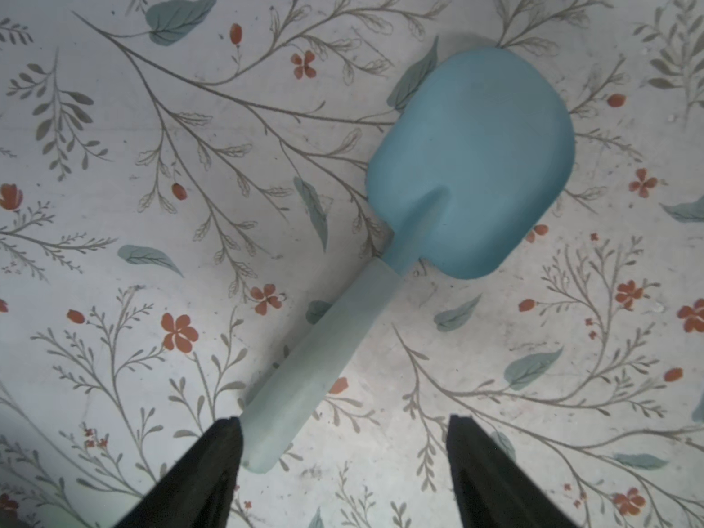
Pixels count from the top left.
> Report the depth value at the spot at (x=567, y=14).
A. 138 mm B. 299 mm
A. 138 mm
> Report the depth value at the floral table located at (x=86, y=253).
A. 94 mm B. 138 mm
B. 138 mm
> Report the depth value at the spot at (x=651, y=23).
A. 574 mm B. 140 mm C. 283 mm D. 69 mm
B. 140 mm
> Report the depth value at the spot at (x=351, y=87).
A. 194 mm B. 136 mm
B. 136 mm
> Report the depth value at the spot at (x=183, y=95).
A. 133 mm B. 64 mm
A. 133 mm
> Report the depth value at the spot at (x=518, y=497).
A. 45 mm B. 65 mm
B. 65 mm
